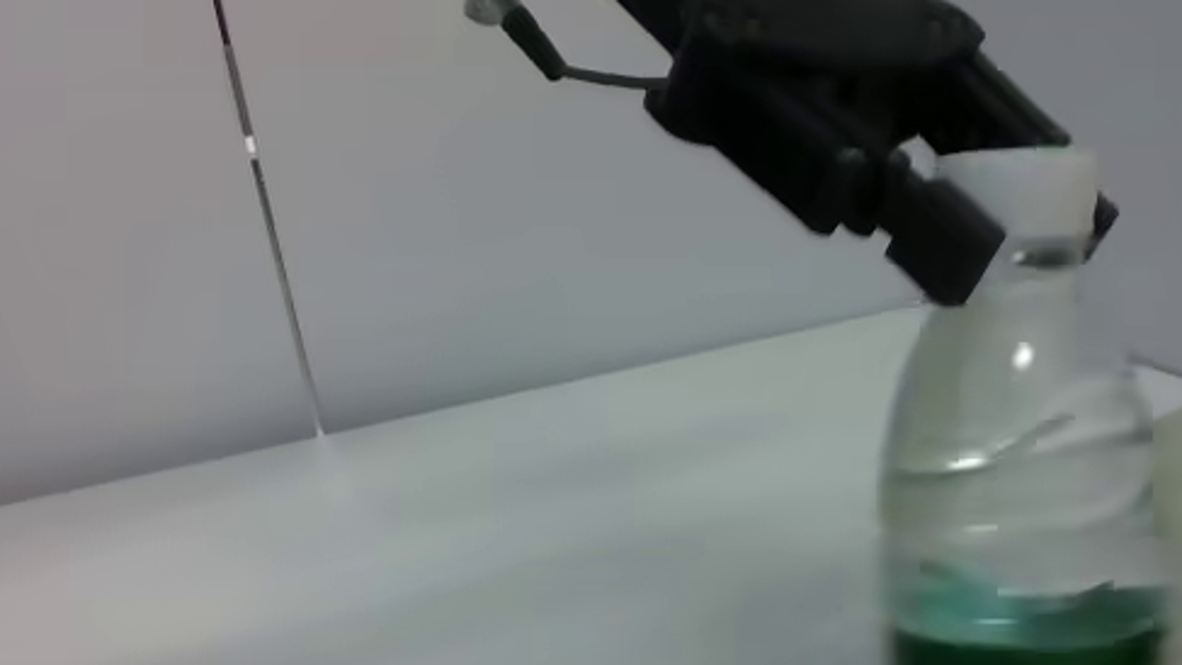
Name the smaller of the two real objects: the white cap at (1035, 192) or the bottle.

white cap

What is the camera-frame offset (left/right, up/down, forward/back) of the white cap at (1035, 192) relative to the bottle at (1023, 559)? Report lengths in centimeters. Positive means right and up and forward.

[0.2, 7.4, -0.1]

